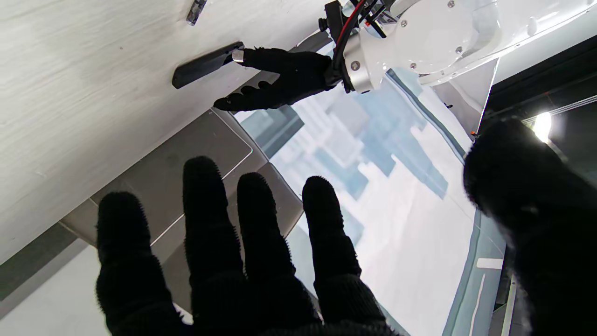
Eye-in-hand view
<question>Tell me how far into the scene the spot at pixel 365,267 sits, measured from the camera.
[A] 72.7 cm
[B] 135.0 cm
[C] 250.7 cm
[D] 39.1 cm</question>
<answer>[A]</answer>
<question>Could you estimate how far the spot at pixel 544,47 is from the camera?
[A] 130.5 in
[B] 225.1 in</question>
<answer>[A]</answer>
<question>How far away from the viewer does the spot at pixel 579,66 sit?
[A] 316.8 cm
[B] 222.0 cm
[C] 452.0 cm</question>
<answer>[A]</answer>
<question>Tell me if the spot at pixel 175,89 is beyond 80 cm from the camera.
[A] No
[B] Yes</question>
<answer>[A]</answer>
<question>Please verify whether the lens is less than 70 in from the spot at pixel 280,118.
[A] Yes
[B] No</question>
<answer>[A]</answer>
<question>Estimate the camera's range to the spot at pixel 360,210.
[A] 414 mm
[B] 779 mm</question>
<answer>[B]</answer>
